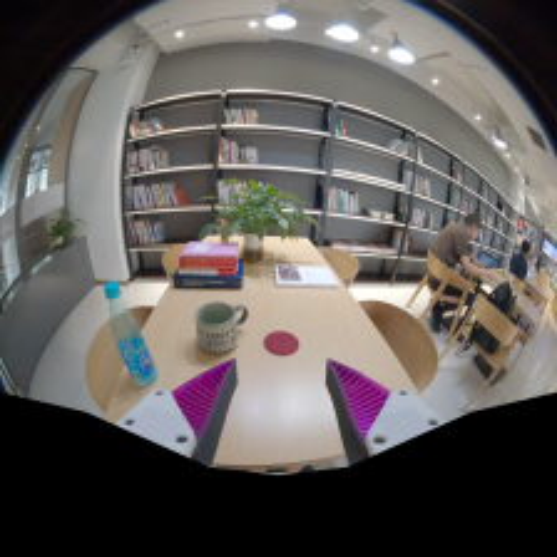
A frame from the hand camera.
Q1. Identify whichever of the potted plant at column 259, row 215 and the small red coaster at column 279, row 341 lies farther from the camera.
A1. the potted plant

Q2. What's the depth of the paper at column 302, row 274 in this frame?
A2. roughly 86.3 centimeters

Q3. i need the depth for the wooden table at column 274, row 374
A3. roughly 43.8 centimeters

Q4. Tell me if the spot at column 180, row 123 is beyond 400 centimeters from the camera. Return a boolean.
A4. false

Q5. how far is the spot at column 108, row 239 from the small red coaster at column 279, row 341 in real life
A5. roughly 238.0 centimeters

Q6. How far away from the viewer does the spot at column 95, row 304 sit?
A6. roughly 165.0 centimeters

